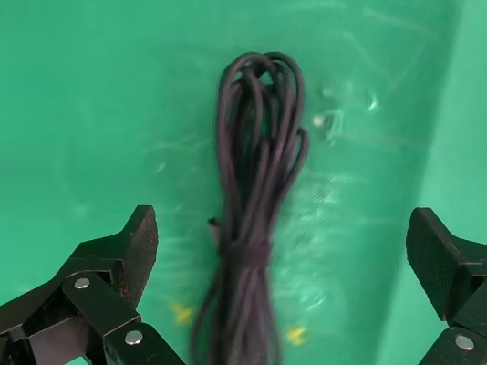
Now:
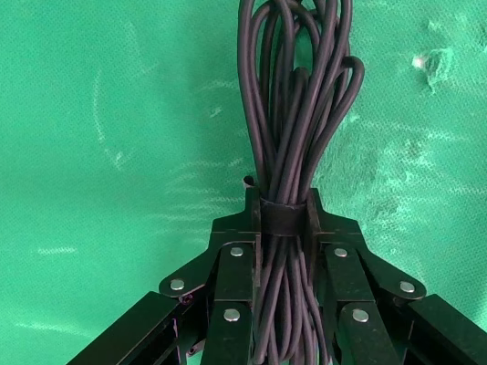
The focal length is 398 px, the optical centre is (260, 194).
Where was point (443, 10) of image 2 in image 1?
[333, 80]
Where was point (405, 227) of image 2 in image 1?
[320, 254]
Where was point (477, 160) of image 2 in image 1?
[373, 196]
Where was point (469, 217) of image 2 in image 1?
[372, 242]
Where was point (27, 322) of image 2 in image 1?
hidden
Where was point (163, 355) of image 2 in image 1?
on the gripper
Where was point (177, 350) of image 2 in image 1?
on the gripper
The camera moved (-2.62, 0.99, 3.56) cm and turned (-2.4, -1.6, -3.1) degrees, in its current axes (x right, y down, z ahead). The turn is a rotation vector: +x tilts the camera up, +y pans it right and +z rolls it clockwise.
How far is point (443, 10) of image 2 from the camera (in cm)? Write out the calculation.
Same point in image 1: (333, 80)
Lens distortion: small
With the camera's turn undone = (333, 80) rotated by (2.4, 1.6, 3.1) degrees = (352, 66)
Parallax in x = 352 - 443 = -91 px
Pixels from centre = 352 - 260 = 92 px
Depth = (focal length * move right - pixels from centre * move ahead) / parallax = (398 * (-2.62) - 92 * 3.56) / (-91) = (-1042.76 - 327.52) / (-91) = -1370.28 / (-91) = 15.1 cm
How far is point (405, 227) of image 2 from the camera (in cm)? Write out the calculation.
Same point in image 1: (320, 254)
Lens distortion: small
With the camera's turn undone = (320, 254) rotated by (2.4, 1.6, 3.1) degrees = (328, 241)
Parallax in x = 328 - 405 = -77 px
Pixels from centre = 328 - 260 = 68 px
Depth = (focal length * move right - pixels from centre * move ahead) / parallax = (398 * (-2.62) - 68 * 3.56) / (-77) = (-1042.76 - 242.08) / (-77) = -1284.84 / (-77) = 16.7 cm
